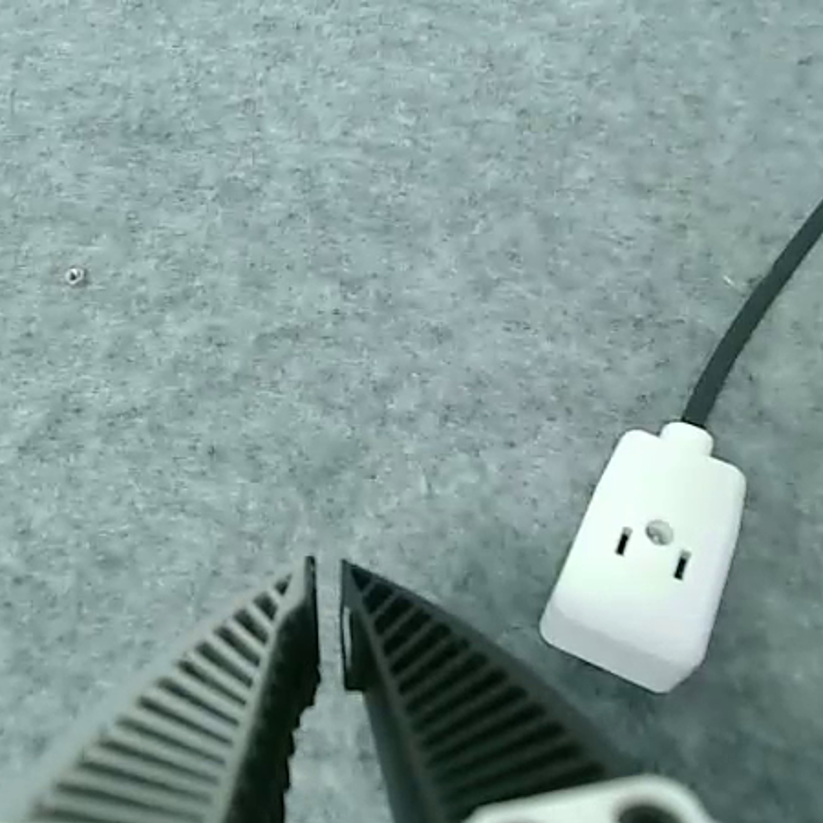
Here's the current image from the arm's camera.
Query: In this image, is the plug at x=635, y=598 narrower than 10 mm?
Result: Nope
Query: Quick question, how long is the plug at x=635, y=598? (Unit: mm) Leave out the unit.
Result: 57
